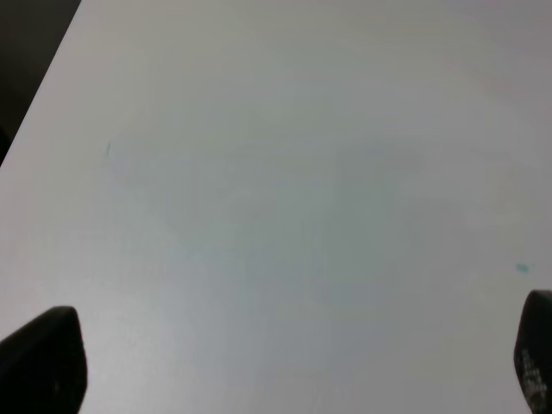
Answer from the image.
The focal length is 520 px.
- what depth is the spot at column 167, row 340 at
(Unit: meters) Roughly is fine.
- 0.34 meters or so.
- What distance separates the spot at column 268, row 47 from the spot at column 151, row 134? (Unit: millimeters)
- Around 154 millimeters, point to point.
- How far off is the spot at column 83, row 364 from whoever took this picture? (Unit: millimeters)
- I'd say 95 millimeters.
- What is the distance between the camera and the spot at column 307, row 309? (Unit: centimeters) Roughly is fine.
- Somewhere near 36 centimeters.
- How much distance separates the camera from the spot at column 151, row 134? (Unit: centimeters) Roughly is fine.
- The camera is 45 centimeters from the spot at column 151, row 134.
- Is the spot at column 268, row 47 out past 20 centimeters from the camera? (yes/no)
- yes
